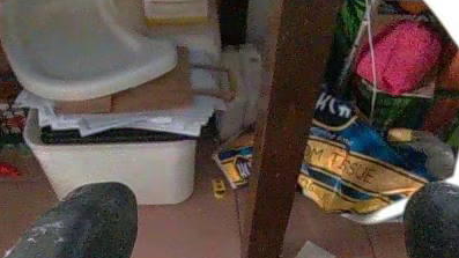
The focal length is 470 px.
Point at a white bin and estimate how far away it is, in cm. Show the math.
Position in the image: (155, 170)
Opposite edges: (33, 152), (193, 181)
Size in pixels = √((193 - 33)² + (181 - 152)²) = 163 px
Physical size ≈ 32.4 cm
Distance = focal length · physical size / size in pixels = 470 · 32.4 / 163 = 93.4 cm
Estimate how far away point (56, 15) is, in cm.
94.0
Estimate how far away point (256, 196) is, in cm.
72.4
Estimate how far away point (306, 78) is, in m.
0.542
